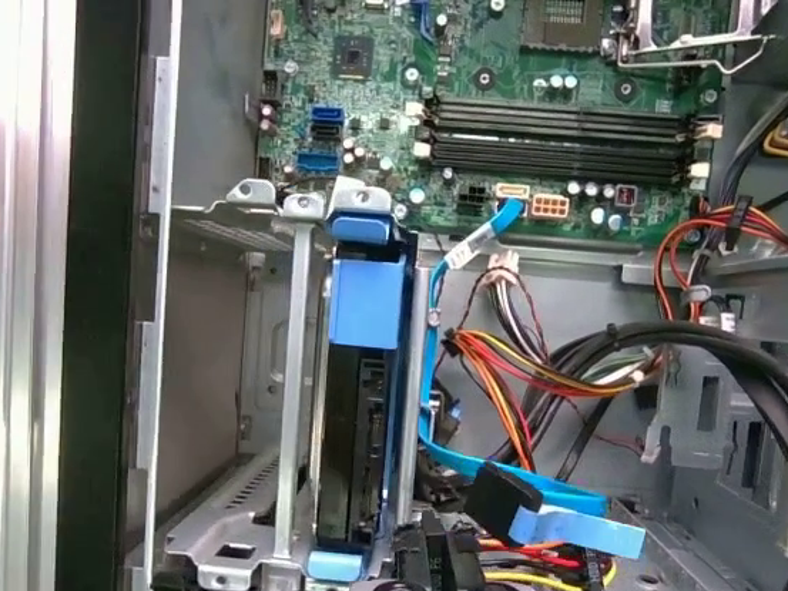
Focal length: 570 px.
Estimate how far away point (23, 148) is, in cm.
33.5
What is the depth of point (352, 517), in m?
0.182
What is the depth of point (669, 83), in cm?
29.7
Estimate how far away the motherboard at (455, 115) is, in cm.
29.2
